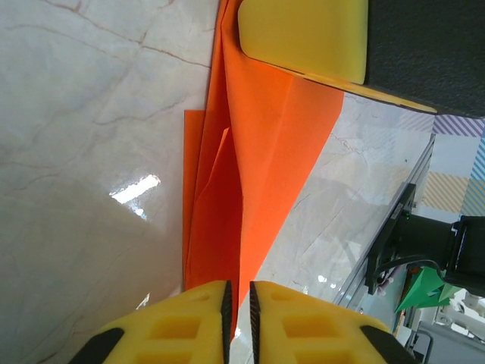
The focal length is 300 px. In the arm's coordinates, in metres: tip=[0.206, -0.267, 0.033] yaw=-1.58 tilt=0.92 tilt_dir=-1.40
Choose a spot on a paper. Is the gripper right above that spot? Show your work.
Paper: pixel (257, 152)
Spot straight below the gripper: (208, 279)
Gap right in the image ≈ 0.033 m
Gap up in the image ≈ 0.038 m
Image right, in the arm's axes = (cos(yaw), sin(yaw)) = (cos(-1.58), sin(-1.58)) = (-0.009, -1.000)
Image up, in the arm's axes = (-sin(yaw), cos(yaw)) = (1.000, -0.009)
Move = gap right × image right + gap up × image up = 0.033 × (-0.009, -1.000) + 0.038 × (1.000, -0.009) = (0.038, -0.033) m
Target = tip + move = (0.206, -0.267) + (0.038, -0.033) = (0.244, -0.300) m
Length of the move = √(0.038² + (-0.033)²) = 0.050 m
Lined up (within 0.02 m)? 0.050 ≥ 0.02, so no
